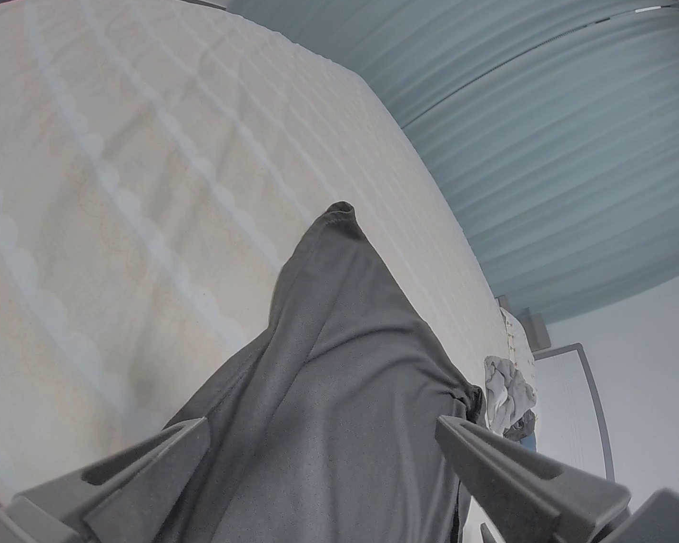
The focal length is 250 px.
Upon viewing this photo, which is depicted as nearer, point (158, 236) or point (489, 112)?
point (158, 236)

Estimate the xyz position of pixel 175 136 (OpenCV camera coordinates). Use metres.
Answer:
(-0.135, -0.119, 0.171)

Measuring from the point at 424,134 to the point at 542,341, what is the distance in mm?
1546

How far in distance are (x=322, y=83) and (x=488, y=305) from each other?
106.0cm

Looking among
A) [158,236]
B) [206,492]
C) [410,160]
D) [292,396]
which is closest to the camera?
[206,492]

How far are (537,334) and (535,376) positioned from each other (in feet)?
1.107

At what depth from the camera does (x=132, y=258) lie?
0.392 feet

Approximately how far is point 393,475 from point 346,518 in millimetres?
78

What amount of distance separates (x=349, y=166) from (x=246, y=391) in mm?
376

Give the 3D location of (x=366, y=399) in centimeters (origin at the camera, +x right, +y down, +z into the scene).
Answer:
(2.7, 12.1, 21.6)

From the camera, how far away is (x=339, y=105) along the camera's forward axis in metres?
0.536

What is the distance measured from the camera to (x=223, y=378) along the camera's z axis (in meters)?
0.131

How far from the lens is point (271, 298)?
0.608ft

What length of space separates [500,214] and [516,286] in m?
0.563

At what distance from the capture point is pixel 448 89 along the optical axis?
1146 millimetres

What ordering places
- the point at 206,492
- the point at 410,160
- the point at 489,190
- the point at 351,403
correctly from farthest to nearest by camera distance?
the point at 489,190
the point at 410,160
the point at 351,403
the point at 206,492

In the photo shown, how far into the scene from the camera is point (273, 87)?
0.333 m

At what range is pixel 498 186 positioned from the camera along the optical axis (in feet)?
4.255

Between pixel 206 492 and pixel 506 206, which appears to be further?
pixel 506 206

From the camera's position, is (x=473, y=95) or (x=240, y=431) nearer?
(x=240, y=431)

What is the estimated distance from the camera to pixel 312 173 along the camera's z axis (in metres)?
0.304

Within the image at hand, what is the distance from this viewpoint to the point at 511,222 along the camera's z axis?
136.0cm

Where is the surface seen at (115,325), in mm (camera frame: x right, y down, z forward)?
(-120, 26, 99)
